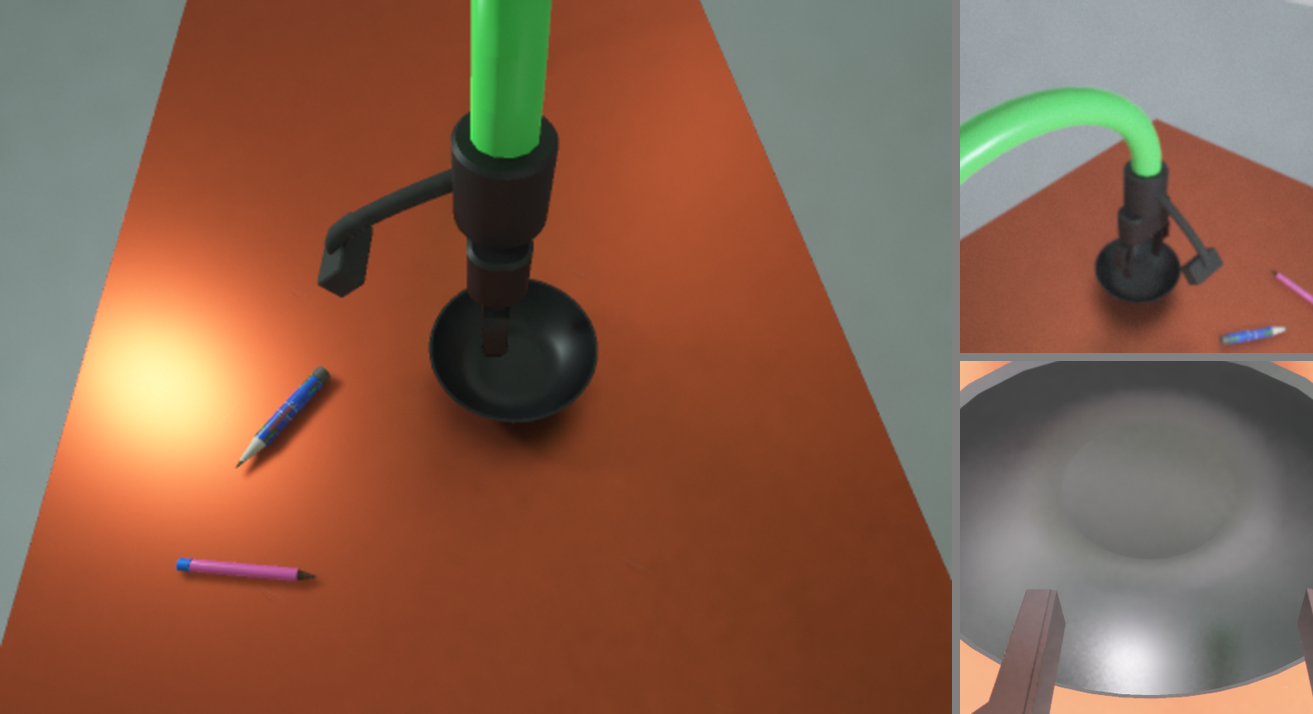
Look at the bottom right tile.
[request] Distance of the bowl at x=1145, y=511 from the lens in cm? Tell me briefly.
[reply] Its depth is about 19.3 cm.
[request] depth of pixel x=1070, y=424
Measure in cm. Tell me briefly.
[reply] The camera is 16.7 cm from pixel x=1070, y=424.
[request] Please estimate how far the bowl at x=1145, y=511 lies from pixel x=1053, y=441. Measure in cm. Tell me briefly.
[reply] About 4.4 cm.
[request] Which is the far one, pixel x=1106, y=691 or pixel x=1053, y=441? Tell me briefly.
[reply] Farther: pixel x=1106, y=691
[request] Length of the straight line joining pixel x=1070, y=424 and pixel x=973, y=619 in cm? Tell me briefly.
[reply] Roughly 8.0 cm.
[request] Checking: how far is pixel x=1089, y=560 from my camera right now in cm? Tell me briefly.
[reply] About 21.2 cm.
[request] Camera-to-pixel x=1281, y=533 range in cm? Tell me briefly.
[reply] Maybe 18.8 cm.
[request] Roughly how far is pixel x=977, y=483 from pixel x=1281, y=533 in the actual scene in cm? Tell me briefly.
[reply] Best guess: 11.0 cm.
